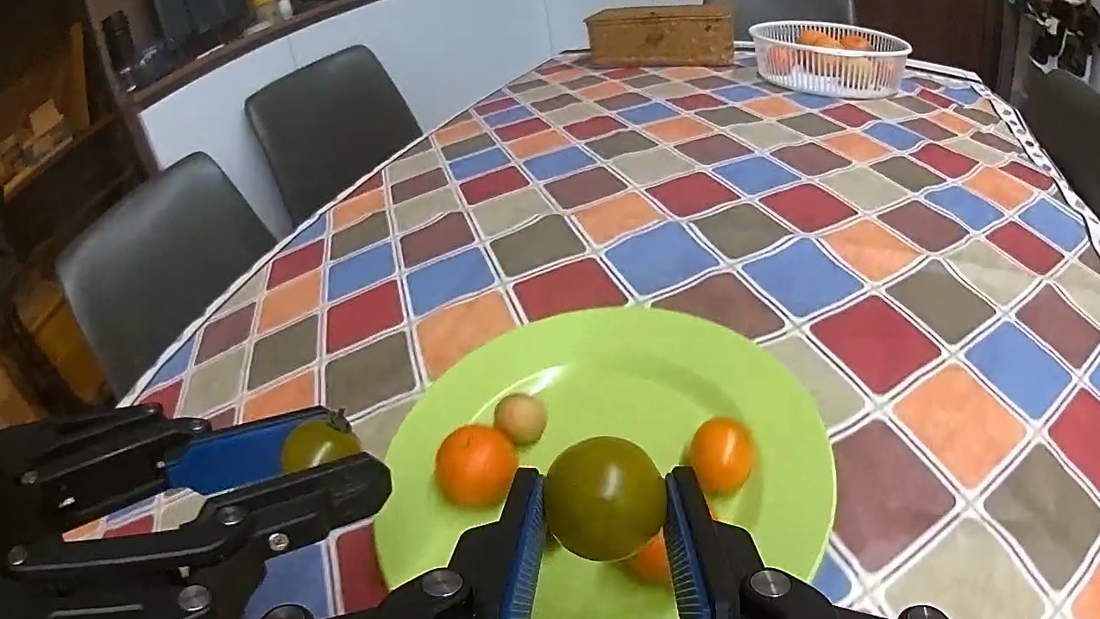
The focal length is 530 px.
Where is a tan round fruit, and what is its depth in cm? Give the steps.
Position in the image: (521, 416)
Edges: (501, 400), (541, 433)
Apparent size = sqrt((541 - 501)^2 + (433 - 400)^2) = 52 px
True size: about 2.6 cm
Distance = focal length * true size / apparent size = 530 * 2.6 / 52 = 26.5 cm
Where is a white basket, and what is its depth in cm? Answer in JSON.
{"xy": [847, 73], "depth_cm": 65.2}
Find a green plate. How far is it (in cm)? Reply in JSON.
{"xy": [641, 373], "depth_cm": 29.8}
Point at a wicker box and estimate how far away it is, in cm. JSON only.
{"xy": [641, 34], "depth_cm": 81.6}
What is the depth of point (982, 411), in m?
0.25
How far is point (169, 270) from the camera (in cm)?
64.9
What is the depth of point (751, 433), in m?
0.25
